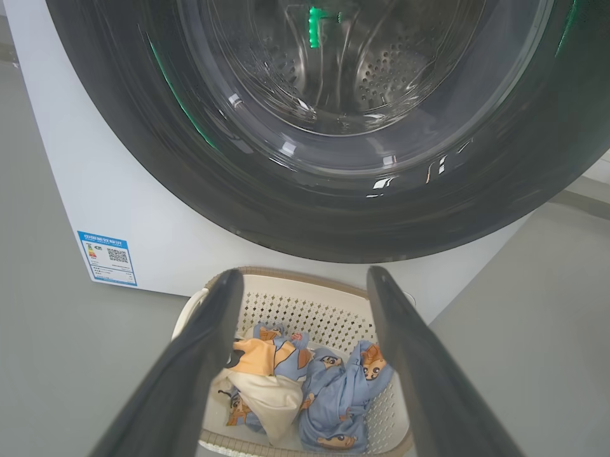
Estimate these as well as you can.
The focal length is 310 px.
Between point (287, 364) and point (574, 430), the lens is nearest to point (287, 364).
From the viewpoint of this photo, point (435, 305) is 0.52 m away.
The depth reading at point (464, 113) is 0.31 m.
